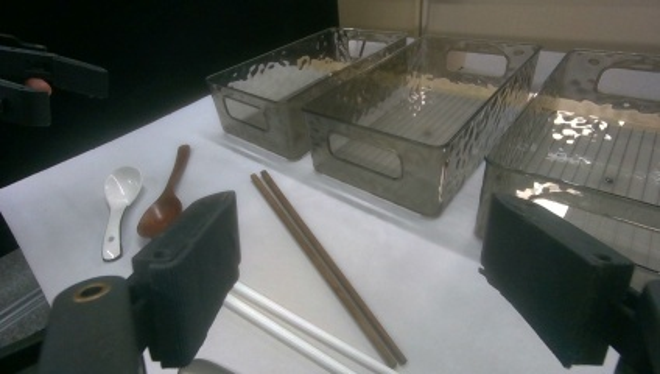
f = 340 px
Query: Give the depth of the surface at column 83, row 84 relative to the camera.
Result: The distance from the camera to the surface at column 83, row 84 comes out to 28.5 cm.
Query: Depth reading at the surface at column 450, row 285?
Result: From the look of it, the surface at column 450, row 285 is 24.9 cm from the camera.
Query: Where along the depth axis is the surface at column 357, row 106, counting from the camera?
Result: The picture puts the surface at column 357, row 106 at a depth of 41.0 cm.
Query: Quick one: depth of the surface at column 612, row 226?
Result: The z-distance from the camera to the surface at column 612, row 226 is 21.2 cm.
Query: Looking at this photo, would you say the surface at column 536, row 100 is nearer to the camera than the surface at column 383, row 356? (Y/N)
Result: N
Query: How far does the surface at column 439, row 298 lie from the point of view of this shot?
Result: The distance from the camera to the surface at column 439, row 298 is 24.2 cm.
